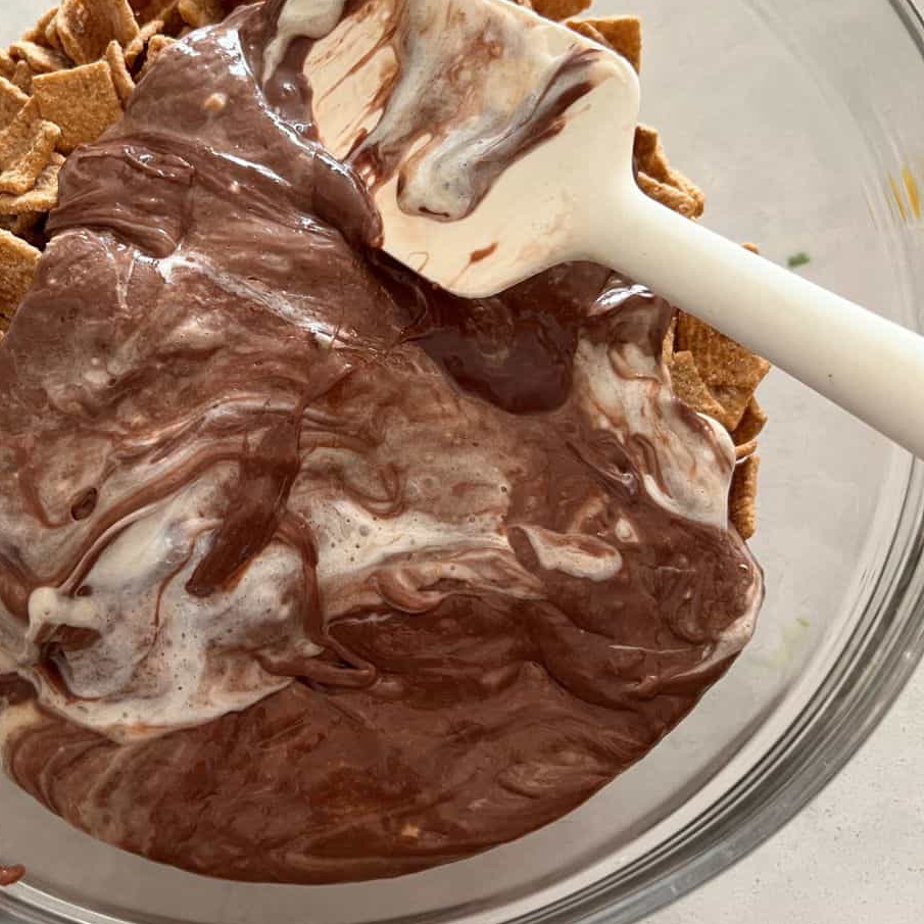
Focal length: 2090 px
Query: Let's figure out how wide the melted chocolate at 318,509 is. In mm, please. Use a full sentence.
Result: From the image, the width of the melted chocolate at 318,509 is estimated at 180 millimeters.
Query: Report the depth value at the melted chocolate at 318,509. In mm, please. Use a full sentence.
Result: In this image, the depth of the melted chocolate at 318,509 is roughly 479 millimeters.
